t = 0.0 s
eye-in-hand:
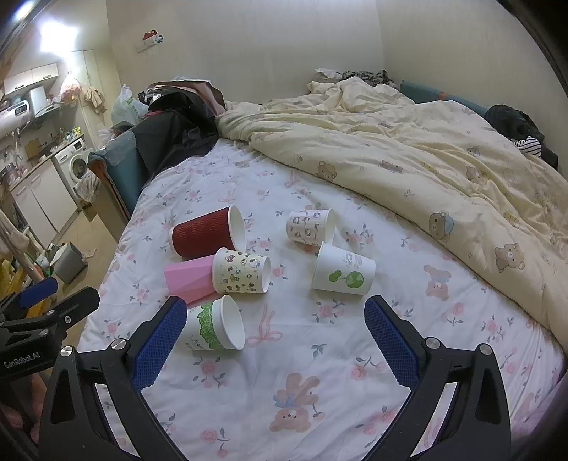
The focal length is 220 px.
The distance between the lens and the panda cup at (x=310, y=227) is 34.9 cm.
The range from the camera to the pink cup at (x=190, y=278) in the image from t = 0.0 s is 29.2 cm.
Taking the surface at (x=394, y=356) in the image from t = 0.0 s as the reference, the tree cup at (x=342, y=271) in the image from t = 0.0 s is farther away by 20.0 cm.
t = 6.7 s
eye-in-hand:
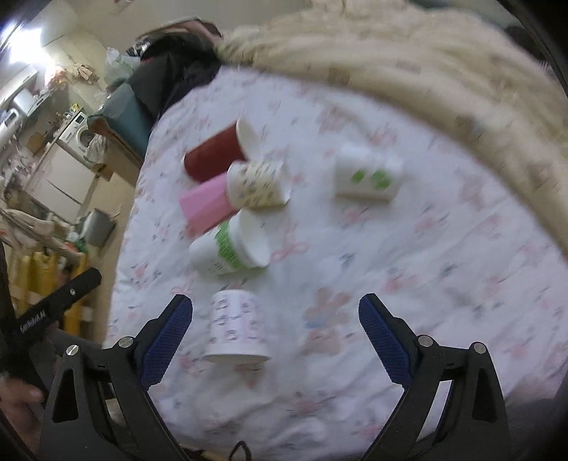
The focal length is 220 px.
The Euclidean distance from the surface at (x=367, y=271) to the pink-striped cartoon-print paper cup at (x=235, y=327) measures 15.4 cm.
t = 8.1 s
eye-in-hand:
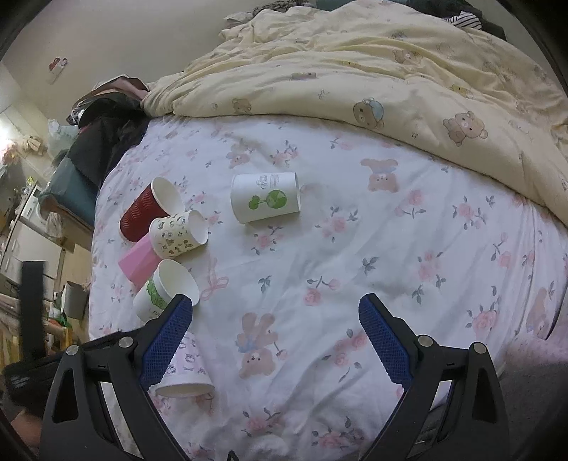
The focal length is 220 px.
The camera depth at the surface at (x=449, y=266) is 17.5 cm.
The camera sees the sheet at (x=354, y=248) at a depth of 23.7 cm.
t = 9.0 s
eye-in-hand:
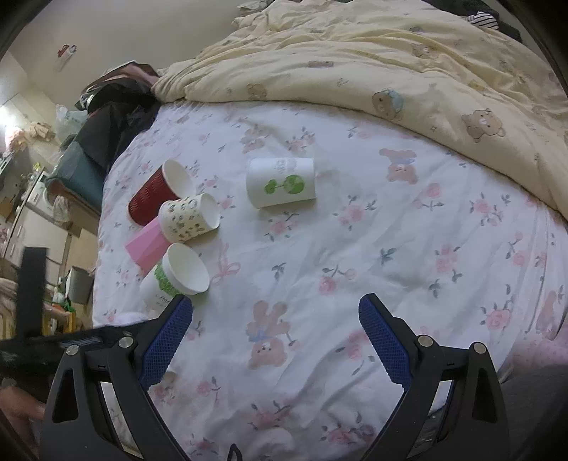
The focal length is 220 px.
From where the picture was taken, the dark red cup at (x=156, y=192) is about 31.3 cm away.
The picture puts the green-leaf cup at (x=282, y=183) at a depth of 25.3 cm.
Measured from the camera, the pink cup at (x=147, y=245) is 28.6 cm away.
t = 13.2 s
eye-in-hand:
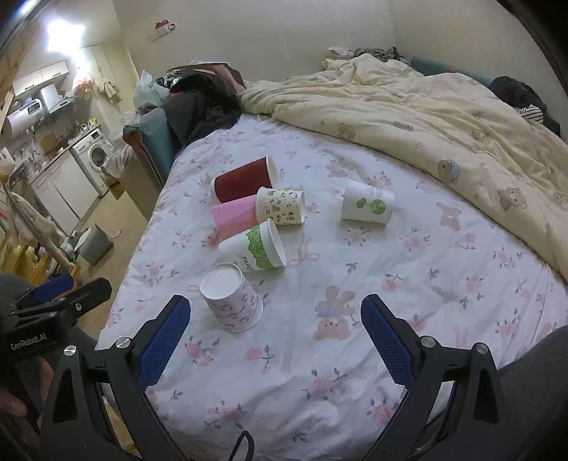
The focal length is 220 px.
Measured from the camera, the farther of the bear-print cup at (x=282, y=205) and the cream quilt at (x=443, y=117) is the cream quilt.
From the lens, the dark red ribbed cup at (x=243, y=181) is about 40.1 cm away.
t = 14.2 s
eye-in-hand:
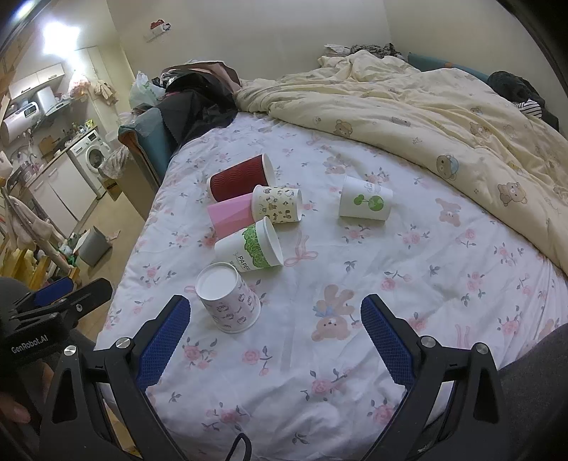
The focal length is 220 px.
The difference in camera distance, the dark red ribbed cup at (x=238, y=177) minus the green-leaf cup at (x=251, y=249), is 11.7 cm.
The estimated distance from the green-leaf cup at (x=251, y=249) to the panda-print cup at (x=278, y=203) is 9.5 cm.
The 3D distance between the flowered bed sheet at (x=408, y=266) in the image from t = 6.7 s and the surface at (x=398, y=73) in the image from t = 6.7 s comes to 34.2 cm.
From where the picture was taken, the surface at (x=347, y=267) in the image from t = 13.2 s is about 29.7 cm away.
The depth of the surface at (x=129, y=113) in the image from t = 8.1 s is 83.3 cm.
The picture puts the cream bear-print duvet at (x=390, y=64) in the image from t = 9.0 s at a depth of 29.0 cm.
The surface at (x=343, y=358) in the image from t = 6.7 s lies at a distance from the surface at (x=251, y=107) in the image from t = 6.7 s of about 51.7 cm.
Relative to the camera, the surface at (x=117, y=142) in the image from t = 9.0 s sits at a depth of 66.7 cm.
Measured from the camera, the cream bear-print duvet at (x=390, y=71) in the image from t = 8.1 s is 30.4 cm away.
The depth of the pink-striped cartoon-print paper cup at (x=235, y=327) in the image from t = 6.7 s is 19.1 cm.
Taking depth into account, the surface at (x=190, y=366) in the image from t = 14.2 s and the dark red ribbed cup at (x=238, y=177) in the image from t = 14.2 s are 32.4 cm apart.
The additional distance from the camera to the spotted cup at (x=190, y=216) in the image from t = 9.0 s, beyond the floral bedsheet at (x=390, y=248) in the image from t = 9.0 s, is 6.5 cm.
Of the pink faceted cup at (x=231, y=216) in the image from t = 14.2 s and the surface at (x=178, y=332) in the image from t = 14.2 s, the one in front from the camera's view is the surface at (x=178, y=332) in the image from t = 14.2 s.
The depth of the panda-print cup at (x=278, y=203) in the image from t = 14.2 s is 33.6 cm.
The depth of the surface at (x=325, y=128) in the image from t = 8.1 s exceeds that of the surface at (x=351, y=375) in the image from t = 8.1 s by 16.6 cm.
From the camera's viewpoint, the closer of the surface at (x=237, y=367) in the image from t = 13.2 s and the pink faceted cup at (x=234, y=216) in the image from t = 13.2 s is the surface at (x=237, y=367) in the image from t = 13.2 s.
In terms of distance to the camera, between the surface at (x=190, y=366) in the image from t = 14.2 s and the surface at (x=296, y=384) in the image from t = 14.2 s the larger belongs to the surface at (x=190, y=366) in the image from t = 14.2 s.
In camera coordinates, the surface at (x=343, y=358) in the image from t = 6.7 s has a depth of 18.9 cm.
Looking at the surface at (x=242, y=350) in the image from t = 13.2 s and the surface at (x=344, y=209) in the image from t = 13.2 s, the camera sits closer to the surface at (x=242, y=350) in the image from t = 13.2 s.
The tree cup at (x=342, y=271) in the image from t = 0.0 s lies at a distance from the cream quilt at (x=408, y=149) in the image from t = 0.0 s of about 43.2 cm.
